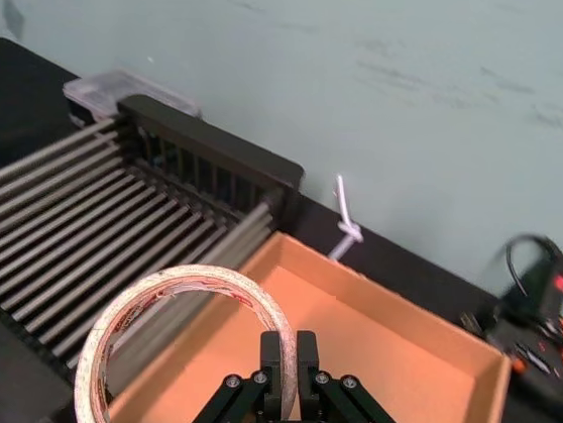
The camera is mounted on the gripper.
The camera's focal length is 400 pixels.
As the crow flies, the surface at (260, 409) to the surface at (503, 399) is 24.0 cm.
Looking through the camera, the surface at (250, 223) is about 30.4 cm away.
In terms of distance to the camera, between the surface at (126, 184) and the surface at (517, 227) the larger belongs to the surface at (126, 184).
